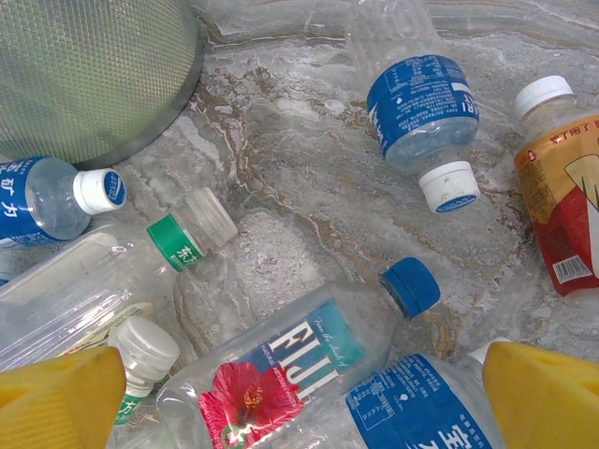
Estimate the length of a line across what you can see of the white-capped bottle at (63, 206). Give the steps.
Actual span: about 5.7 cm
Endpoints: (63, 161), (63, 240)
Span in pixels = 240 - 161 = 79 px
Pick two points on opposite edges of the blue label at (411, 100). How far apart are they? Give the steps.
Actual span: about 6.1 cm
Endpoints: (369, 117), (466, 80)
Span in pixels = sqrt((466 - 369)^2 + (117 - 80)^2) = 104 px
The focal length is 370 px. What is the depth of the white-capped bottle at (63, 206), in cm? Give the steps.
Distance = focal length * actual span / span in pixels = 370 * 5.7 / 79 = 26.7 cm
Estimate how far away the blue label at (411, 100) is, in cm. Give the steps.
Distance = focal length * actual span / span in pixels = 370 * 6.1 / 104 = 21.7 cm
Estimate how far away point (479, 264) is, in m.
0.23
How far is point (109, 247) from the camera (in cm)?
22.7
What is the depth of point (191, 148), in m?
0.30
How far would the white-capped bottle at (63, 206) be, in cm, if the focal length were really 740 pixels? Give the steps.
Distance = focal length * actual span / span in pixels = 740 * 5.7 / 79 = 53.4 cm
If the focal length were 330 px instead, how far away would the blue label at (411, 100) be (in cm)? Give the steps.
Distance = focal length * actual span / span in pixels = 330 * 6.1 / 104 = 19.4 cm
